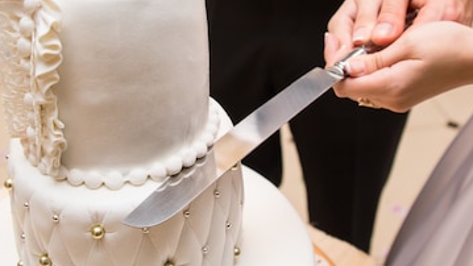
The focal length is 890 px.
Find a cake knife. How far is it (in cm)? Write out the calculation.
Pixel: (237, 144)
Edges: (132, 225), (364, 46)
Apparent size = √((364 - 132)² + (225 - 46)²) = 293 px
Physical size ≈ 21.3 cm
Depth = focal length × physical size / apparent size = 890 × 21.3 / 293 = 64.7 cm
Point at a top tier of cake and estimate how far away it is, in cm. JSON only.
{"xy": [102, 49], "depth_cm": 58.5}
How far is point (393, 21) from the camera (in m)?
0.74
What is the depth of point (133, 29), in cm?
58.6
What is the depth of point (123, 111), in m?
0.61
